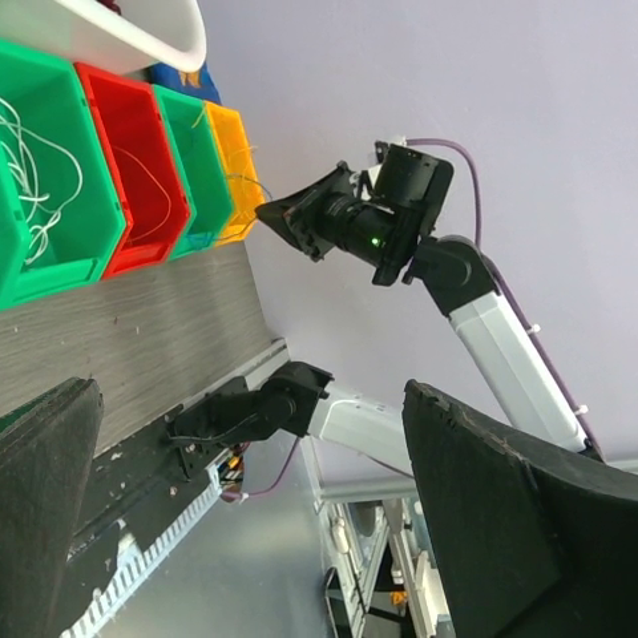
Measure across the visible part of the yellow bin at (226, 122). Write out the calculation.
Physical size ≈ 17.8 cm
Edges: (231, 110), (242, 238)
Apparent size = √((242 − 231)² + (238 − 110)²) = 128 px
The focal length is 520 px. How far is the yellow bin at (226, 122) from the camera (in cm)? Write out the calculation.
Distance from the camera = focal length × physical size / apparent size = 520 × 17.8 / 128 = 72.3 cm
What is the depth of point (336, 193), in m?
0.57
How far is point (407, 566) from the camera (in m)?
1.37
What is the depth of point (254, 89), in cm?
87.6
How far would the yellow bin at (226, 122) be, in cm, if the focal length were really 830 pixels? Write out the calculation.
Distance from the camera = focal length × physical size / apparent size = 830 × 17.8 / 128 = 115.4 cm
